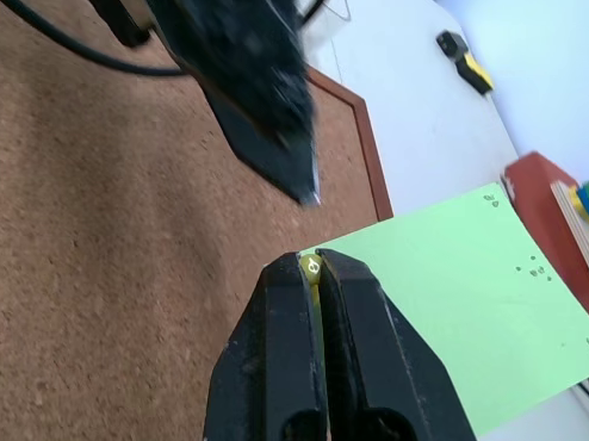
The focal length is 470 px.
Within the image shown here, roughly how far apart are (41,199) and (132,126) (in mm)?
65

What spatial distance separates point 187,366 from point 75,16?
0.183 metres

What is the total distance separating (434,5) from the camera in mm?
846

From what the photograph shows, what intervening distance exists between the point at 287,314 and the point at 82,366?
116mm

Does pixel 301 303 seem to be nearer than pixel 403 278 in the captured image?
Yes

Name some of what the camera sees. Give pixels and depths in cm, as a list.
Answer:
- green note (460, 306): 12.3 cm

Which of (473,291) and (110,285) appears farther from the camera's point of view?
(110,285)

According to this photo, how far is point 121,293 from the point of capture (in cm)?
17.9

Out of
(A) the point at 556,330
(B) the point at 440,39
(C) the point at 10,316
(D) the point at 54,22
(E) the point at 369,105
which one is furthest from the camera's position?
(B) the point at 440,39

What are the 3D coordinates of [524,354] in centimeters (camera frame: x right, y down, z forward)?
(5.6, 3.3, 11.9)

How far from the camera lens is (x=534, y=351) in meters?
0.120

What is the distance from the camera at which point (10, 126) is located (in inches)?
7.03

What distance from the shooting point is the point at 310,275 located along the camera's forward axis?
0.316 feet

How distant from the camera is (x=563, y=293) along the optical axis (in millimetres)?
130

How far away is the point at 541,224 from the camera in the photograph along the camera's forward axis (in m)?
0.567

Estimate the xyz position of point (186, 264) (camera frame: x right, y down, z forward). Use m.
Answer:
(-0.048, 0.019, 0.207)

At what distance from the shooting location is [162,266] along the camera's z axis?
19.8 centimetres

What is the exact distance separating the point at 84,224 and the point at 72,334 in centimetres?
4.5
